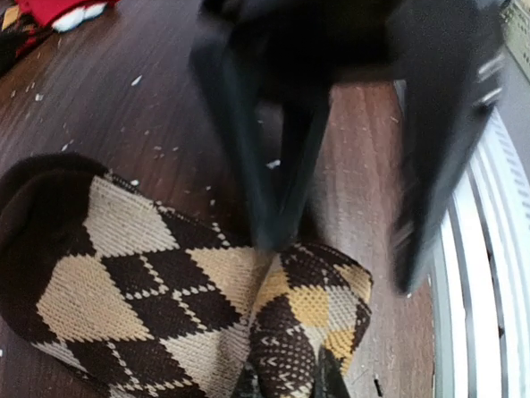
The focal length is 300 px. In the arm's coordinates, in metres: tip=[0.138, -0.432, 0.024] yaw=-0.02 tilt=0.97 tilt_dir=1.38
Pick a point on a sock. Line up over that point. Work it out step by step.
Sock: at (152, 301)
Spot straight below the gripper: (289, 363)
Offset right in the image ≈ -0.051 m
Offset up in the image ≈ 0.020 m
Image right, in the arm's axes = (cos(yaw), sin(yaw)) = (cos(-0.02), sin(-0.02)) = (1.000, -0.020)
Image up, in the arm's axes = (-sin(yaw), cos(yaw)) = (0.020, 1.000)
Move = offset right × image right + offset up × image up = -0.051 × (1.000, -0.020) + 0.020 × (0.020, 1.000) = (-0.051, 0.021) m
New position = tip + move = (0.138, -0.432) + (-0.051, 0.021) = (0.087, -0.411) m
Distance to move = √((-0.051)² + 0.021²) = 0.055 m
Already lined up (within 0.02 m)? 0.055 ≥ 0.02, so no
